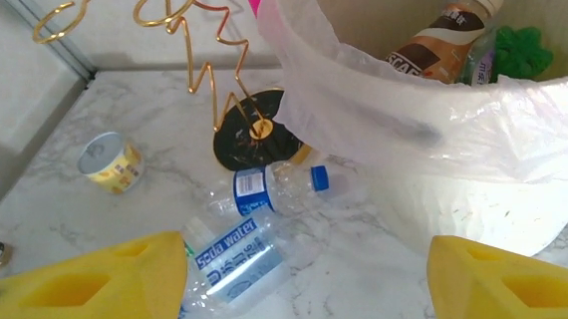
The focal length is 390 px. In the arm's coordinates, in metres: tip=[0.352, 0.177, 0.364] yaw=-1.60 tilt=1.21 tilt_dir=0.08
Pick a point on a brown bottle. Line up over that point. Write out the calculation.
Brown bottle: at (439, 50)
Where the gripper would land: below the picture
Error right in the picture ≈ 0.070 m
Error up in the picture ≈ 0.202 m
Picture right, in the arm's axes = (cos(yaw), sin(yaw)) = (cos(-1.60), sin(-1.60)) = (-0.029, -1.000)
Picture up, in the arm's axes = (-sin(yaw), cos(yaw)) = (1.000, -0.029)
Move = error right × picture right + error up × picture up = 0.070 × (-0.029, -1.000) + 0.202 × (1.000, -0.029) = (0.200, -0.076) m
Goal = tip + move = (0.352, 0.177) + (0.200, -0.076) = (0.552, 0.101) m
Length of the move = √(0.200² + (-0.076)²) = 0.214 m
Lined up already (within 0.02 m)? 0.214 ≥ 0.02, so no
